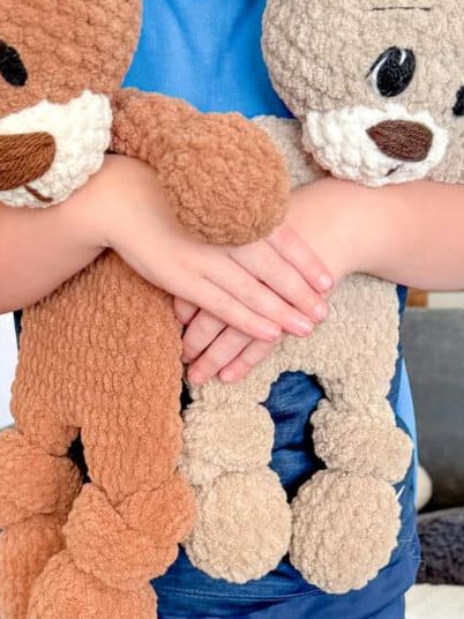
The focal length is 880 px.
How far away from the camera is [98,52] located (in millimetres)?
418

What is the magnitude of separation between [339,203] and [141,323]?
0.13 m

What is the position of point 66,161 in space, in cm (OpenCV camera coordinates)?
(-8, -7, 43)

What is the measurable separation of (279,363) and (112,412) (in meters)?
0.11

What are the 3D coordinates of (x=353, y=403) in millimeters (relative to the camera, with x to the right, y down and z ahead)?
(73, 57, 532)

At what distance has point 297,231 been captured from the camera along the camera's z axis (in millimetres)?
491

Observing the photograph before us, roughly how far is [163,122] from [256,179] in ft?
0.22

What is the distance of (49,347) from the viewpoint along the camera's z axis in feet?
1.67

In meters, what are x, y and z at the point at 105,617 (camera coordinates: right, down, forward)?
(-0.07, 0.17, 0.47)

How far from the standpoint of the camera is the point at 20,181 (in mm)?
414

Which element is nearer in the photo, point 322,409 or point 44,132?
point 44,132

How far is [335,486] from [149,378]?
14 centimetres

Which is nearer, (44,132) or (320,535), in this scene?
(44,132)

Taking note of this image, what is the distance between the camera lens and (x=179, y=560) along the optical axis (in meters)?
0.57

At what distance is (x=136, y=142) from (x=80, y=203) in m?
0.05

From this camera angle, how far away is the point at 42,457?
1.70 ft

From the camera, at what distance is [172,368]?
19.0 inches

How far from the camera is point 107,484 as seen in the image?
1.58 feet

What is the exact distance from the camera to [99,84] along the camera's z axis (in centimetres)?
43

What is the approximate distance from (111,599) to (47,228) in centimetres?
21

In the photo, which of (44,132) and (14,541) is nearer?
(44,132)
